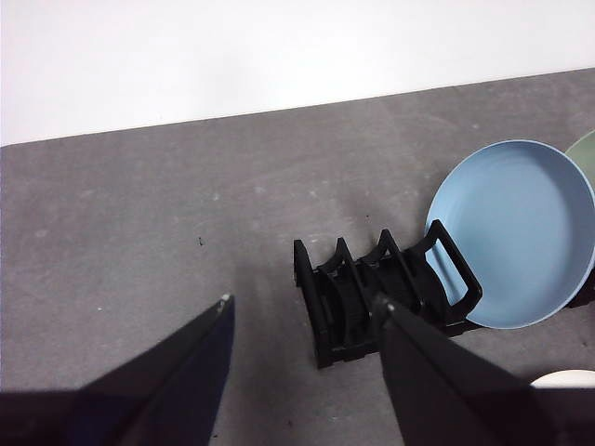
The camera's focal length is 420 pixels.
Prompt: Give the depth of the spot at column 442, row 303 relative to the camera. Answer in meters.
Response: About 0.494 meters.

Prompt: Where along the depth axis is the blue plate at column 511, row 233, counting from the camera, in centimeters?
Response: About 46.9 centimeters.

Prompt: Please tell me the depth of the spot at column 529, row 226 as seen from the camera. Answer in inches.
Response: About 17.9 inches.

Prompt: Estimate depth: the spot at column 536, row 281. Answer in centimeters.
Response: About 43.2 centimeters.

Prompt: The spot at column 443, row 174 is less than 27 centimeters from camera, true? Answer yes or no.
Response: No.

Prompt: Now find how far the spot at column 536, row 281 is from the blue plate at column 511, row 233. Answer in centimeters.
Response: About 6.1 centimeters.

